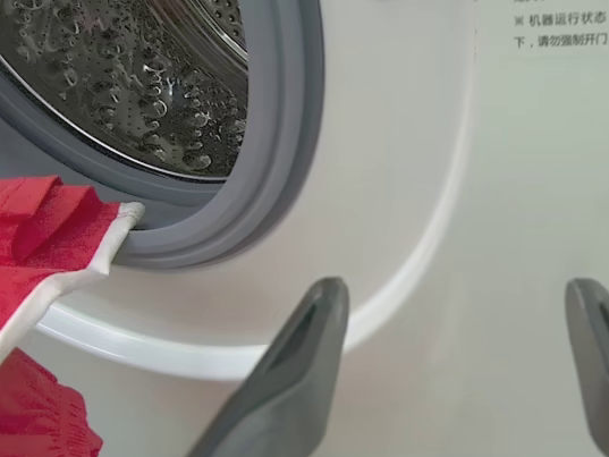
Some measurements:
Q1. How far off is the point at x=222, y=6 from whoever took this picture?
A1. 64.3 cm

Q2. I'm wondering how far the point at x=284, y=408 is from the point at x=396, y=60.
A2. 15.2 cm

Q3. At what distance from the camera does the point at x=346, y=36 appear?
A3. 20.5 cm

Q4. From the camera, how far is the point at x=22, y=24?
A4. 51.0 cm

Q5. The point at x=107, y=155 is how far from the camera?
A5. 42.7 cm

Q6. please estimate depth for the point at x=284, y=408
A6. 7.9 cm

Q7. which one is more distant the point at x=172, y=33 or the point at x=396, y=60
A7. The point at x=172, y=33

